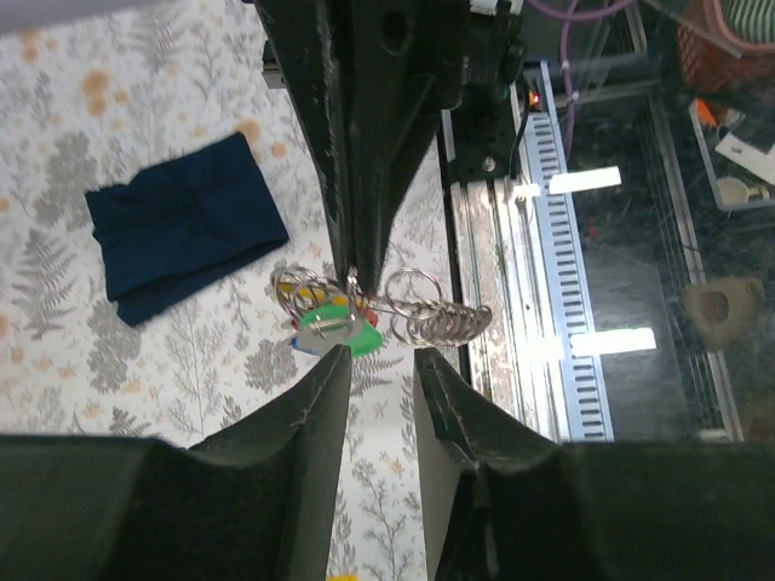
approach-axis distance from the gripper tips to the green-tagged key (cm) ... 2
